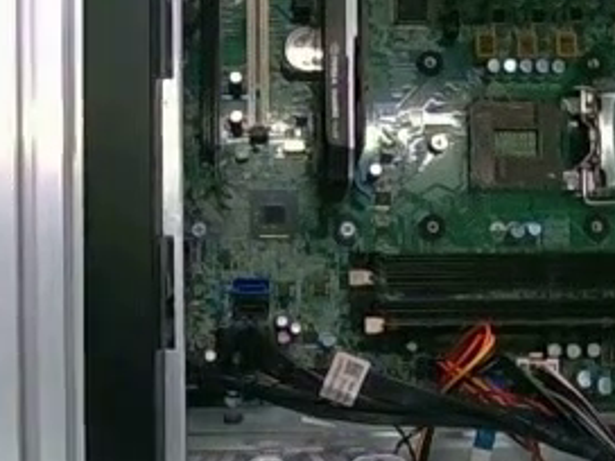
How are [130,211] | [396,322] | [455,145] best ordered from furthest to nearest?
[455,145] → [396,322] → [130,211]

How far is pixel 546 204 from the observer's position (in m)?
0.419

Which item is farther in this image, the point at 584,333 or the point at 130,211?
the point at 584,333

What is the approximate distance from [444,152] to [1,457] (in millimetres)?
250

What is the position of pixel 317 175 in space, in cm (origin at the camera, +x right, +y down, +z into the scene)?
(0.5, -2.4, 41.5)

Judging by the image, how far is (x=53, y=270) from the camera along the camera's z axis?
16.61 inches

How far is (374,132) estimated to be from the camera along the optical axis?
421mm

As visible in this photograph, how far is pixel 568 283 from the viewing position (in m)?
0.404

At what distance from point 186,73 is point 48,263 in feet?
0.357

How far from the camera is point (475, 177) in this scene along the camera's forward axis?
1.372 ft

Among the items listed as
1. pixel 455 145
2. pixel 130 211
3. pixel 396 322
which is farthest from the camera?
pixel 455 145

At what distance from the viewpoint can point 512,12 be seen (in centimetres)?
43.3

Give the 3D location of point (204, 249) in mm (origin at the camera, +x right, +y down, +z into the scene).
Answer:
(-46, 9, 407)

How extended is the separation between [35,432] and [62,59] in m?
0.177

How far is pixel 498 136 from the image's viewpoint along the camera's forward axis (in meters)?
0.423

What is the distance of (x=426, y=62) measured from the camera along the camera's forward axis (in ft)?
1.403

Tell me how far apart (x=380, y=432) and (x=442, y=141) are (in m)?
0.138

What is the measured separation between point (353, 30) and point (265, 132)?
0.073 metres

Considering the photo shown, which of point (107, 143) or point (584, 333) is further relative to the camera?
point (584, 333)

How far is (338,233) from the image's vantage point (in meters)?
0.411

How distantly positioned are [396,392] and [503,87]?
16.9 centimetres

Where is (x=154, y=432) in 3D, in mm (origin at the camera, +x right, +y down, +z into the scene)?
(-42, 55, 240)
